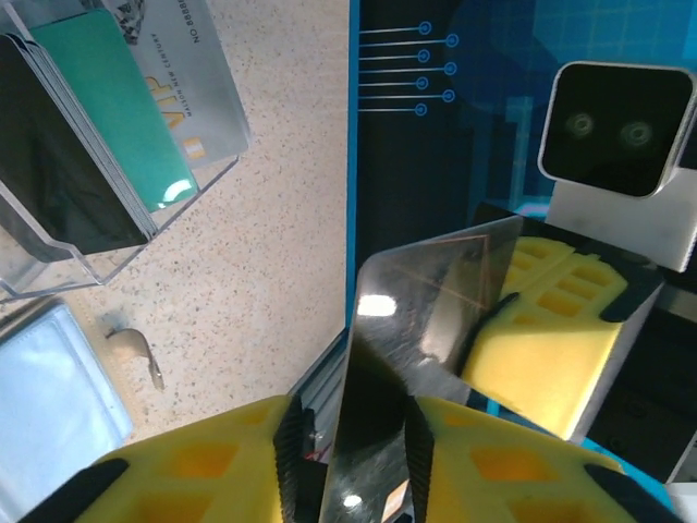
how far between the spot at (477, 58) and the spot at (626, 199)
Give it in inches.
Best guess: 20.5 inches.
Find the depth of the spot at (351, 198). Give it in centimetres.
The spot at (351, 198) sits about 66.2 centimetres away.
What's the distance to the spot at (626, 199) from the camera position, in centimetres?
15.4 centimetres or so.
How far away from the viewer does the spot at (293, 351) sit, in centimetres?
I'd estimate 49.4 centimetres.
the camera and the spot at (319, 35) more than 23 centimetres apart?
Yes
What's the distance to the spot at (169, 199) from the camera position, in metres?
Roughly 0.205 metres.
